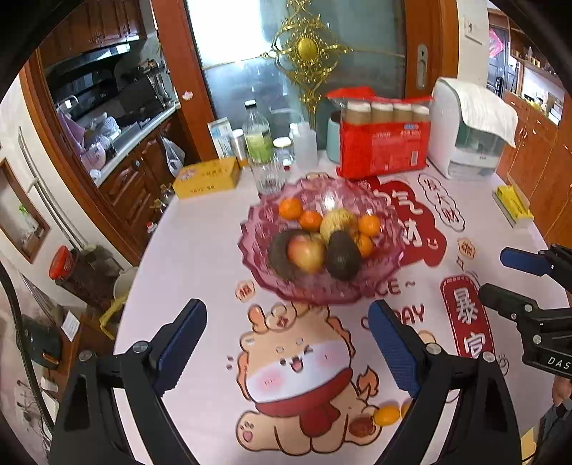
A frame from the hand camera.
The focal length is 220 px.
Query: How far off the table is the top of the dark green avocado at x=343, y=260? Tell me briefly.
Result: Its top is 7.4 cm up.
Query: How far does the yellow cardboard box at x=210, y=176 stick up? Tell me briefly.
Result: I'd say 4.9 cm.
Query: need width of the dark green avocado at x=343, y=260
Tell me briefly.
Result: 5.4 cm
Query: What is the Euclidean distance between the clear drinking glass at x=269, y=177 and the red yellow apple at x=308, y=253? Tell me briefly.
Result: The distance is about 27.3 cm.
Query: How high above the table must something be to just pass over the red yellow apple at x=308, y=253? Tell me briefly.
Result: Its top is 6.9 cm up.
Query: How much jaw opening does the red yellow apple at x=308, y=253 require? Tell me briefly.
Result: Just about 6.1 cm.
